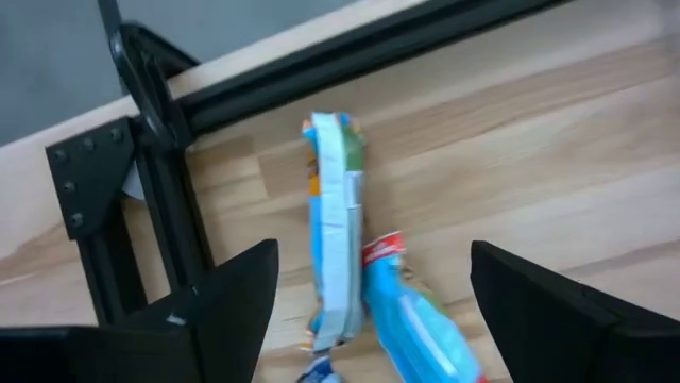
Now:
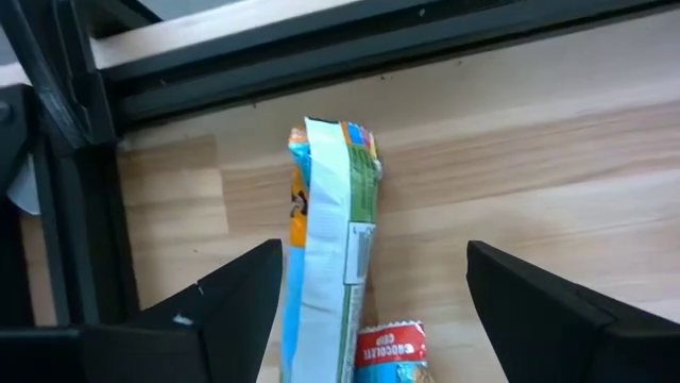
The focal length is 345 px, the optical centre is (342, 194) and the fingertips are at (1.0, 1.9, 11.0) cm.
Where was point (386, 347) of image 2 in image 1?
[380, 250]
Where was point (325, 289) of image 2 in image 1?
[336, 212]
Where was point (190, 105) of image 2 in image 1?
[231, 116]
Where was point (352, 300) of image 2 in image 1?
[353, 218]
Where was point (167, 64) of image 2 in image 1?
[215, 91]
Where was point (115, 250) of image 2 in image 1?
[193, 219]
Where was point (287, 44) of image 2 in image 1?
[289, 69]
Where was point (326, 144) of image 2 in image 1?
[326, 126]
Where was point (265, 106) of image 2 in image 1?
[280, 111]
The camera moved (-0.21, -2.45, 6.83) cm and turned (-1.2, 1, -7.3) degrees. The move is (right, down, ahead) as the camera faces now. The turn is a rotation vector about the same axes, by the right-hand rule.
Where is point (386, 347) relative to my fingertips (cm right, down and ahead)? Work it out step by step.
Same point in image 1: (380, 250)
Lens distortion: small
With the camera's turn undone = (380, 250) rotated by (1.2, -1, 7.3) degrees = (367, 247)
Parallax in y = 247 − 347 = -100 px
Pixels from centre = 247 − 194 = 53 px
Depth = (focal length × move down − pixels from centre × move ahead) / parallax = (345 × (-2.45) − 53 × 6.83) / (-100) = (-845.25 − 361.99) / (-100) = -1207.24 / (-100) = 12.1 cm
Right of the camera = (x − centre x) × depth / focal length = (386 − 342) × 12.1 / 345 = 1.5 cm
Down from the camera = (y − centre y) × depth / focal length = (347 − 194) × 12.1 / 345 = 5.4 cm
From the fingertips = (right, down, depth) − fingertips = (1.5, 5.4, 12.1) − (1.0, 1.9, 11.0) = (0.5, 3.5, 1.1) cm
If I closed now, would that point be between the fingertips? no
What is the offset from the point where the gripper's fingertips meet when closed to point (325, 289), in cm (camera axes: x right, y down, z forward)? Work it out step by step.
Same point in image 1: (336, 212)
Lens distortion: small
With the camera's turn undone = (336, 212) rotated by (1.2, -1, 7.3) degrees = (328, 203)
Parallax in y = 203 − 289 = -86 px
Pixels from centre = 203 − 194 = 9 px
Depth = (focal length × move down − pixels from centre × move ahead) / parallax = (345 × (-2.45) − 9 × 6.83) / (-86) = (-845.25 − 61.47) / (-86) = -906.72 / (-86) = 10.5 cm
Right of the camera = (x − centre x) × depth / focal length = (325 − 342) × 10.5 / 345 = -0.5 cm
Down from the camera = (y − centre y) × depth / focal length = (289 − 194) × 10.5 / 345 = 2.9 cm
From the fingertips = (right, down, depth) − fingertips = (-0.5, 2.9, 10.5) − (1.0, 1.9, 11.0) = (-1.5, 1.0, -0.5) cm
If I closed now, would that point be between the fingertips? yes
